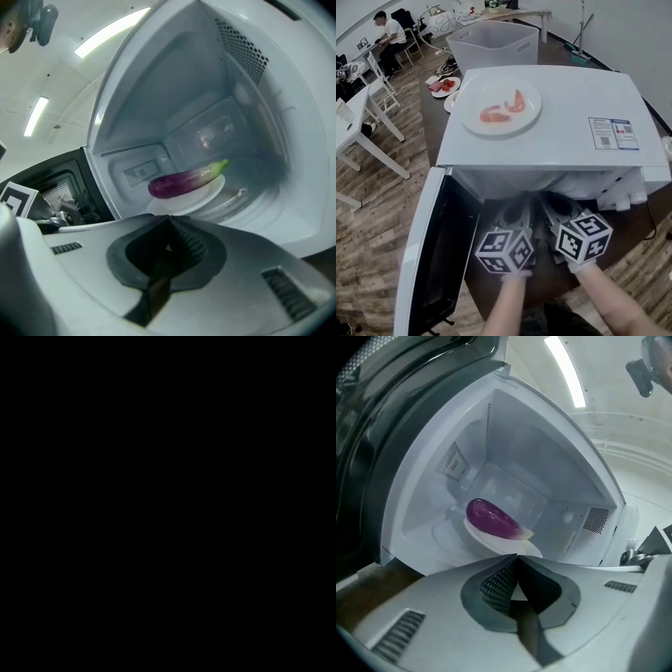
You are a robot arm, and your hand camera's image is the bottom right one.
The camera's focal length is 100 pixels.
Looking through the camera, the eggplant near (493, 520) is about fifteen centimetres away.
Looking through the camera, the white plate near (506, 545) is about fifteen centimetres away.
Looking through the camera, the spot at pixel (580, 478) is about fourteen centimetres away.
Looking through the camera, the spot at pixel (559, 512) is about twenty-eight centimetres away.
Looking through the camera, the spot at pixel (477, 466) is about twenty-nine centimetres away.
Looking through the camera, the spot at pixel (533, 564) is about eight centimetres away.
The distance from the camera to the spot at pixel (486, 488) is thirty-four centimetres.
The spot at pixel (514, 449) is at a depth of eighteen centimetres.
